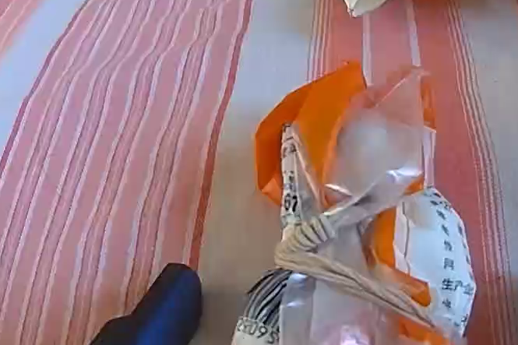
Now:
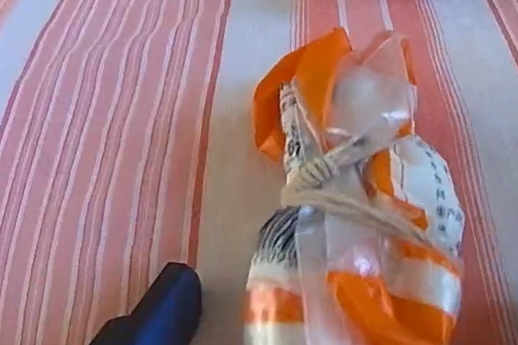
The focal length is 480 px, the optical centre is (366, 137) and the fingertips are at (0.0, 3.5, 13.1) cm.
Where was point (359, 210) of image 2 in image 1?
[354, 281]
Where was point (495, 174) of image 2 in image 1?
out of view
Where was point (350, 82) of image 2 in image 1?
[359, 127]
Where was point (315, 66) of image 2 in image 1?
[320, 109]
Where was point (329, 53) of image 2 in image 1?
[338, 93]
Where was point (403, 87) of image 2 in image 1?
[418, 135]
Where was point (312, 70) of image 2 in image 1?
[317, 114]
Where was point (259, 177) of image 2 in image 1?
[261, 217]
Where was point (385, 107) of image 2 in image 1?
[396, 159]
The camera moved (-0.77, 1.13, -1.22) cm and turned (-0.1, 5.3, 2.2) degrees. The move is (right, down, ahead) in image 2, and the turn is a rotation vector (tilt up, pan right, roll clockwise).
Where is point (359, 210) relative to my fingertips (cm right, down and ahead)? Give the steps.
In image 1: (354, 281)
Lens distortion: small
Corrected for the turn = (354, 281) rotated by (0.1, -5.3, -2.2) degrees = (315, 282)
Shift in y = 282 - 210 = 72 px
Pixels from centre = 282 - 137 = 145 px
Depth = (focal length × move down - pixels from centre × move ahead) / shift = (480 × 1.13 - 145 × (-1.22)) / 72 = (542.4 - (-176.9)) / 72 = 719.3 / 72 = 10.0 cm
Right of the camera = (x - centre x) × depth / focal length = (359 - 366) × 10.0 / 480 = -0.1 cm
Down from the camera = (y - centre y) × depth / focal length = (210 - 137) × 10.0 / 480 = 1.5 cm
Offset = (right, down, depth) - fingertips = (-0.1, 1.5, 10.0) - (0.0, 3.5, 13.1) = (-0.1, -2.0, -3.1) cm
Between the fingers? no
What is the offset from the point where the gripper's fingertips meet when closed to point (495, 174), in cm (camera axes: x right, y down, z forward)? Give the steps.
In image 1: out of view, so can't triangulate
Depth ≈ 14.0 cm
Right of the camera = (x - centre x) × depth / focal length = (495 - 366) × 14.0 / 480 = 3.8 cm
Down from the camera = (y - centre y) × depth / focal length = (174 - 137) × 14.0 / 480 = 1.1 cm
Offset = (right, down, depth) - fingertips = (3.8, 1.1, 14.0) - (0.0, 3.5, 13.1) = (3.8, -2.4, 0.9) cm
Between the fingers? no
